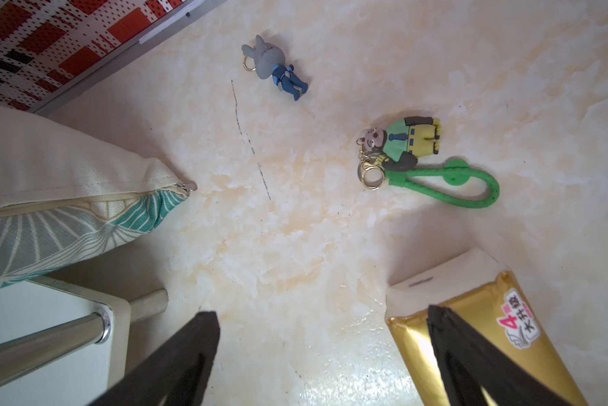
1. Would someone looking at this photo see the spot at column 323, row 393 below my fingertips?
yes
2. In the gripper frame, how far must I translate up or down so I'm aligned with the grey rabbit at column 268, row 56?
up 10.3 cm
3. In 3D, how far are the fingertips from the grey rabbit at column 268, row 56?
24.1 cm
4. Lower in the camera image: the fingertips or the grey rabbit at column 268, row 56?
the fingertips
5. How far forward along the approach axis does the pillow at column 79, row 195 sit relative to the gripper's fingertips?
12.4 cm
